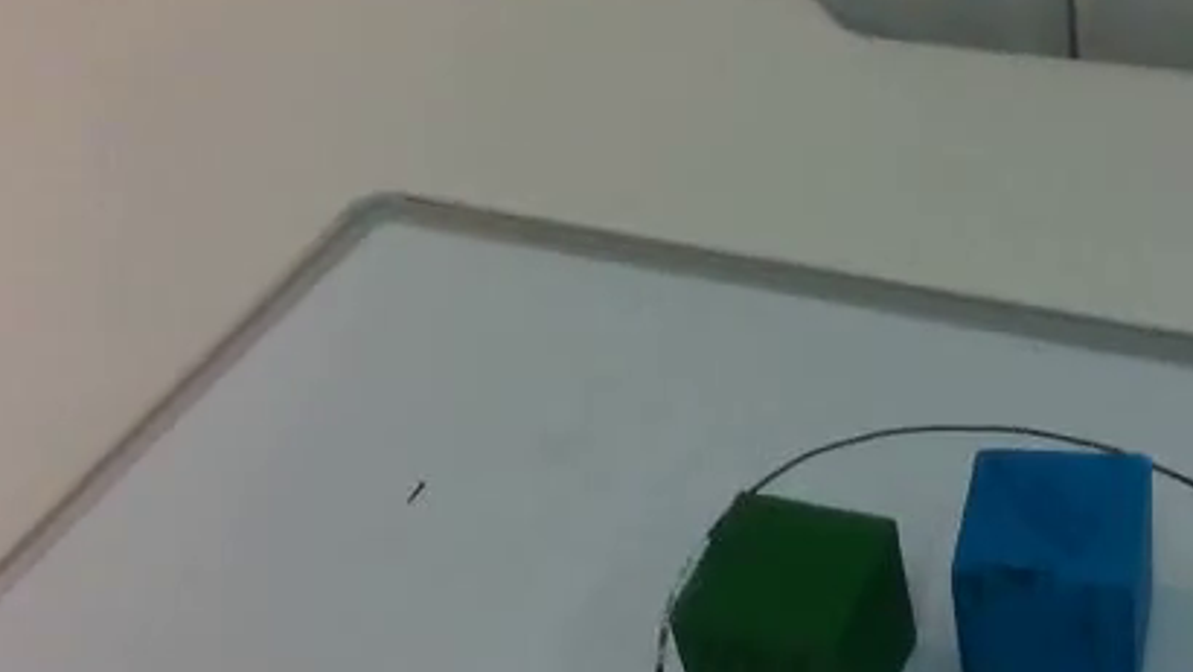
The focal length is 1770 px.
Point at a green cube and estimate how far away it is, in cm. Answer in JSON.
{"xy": [789, 618], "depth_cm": 46.8}
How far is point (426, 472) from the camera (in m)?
0.61
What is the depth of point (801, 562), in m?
0.48
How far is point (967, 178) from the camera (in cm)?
69.9
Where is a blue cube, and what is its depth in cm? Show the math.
Location: (1048, 574)
Edges: (952, 577), (1150, 577)
Size in the image = 1150 - 952 = 198 px
Actual size ≈ 5.1 cm
Distance from the camera = focal length * actual size / size in the image = 1770 * 5.1 / 198 = 45.6 cm
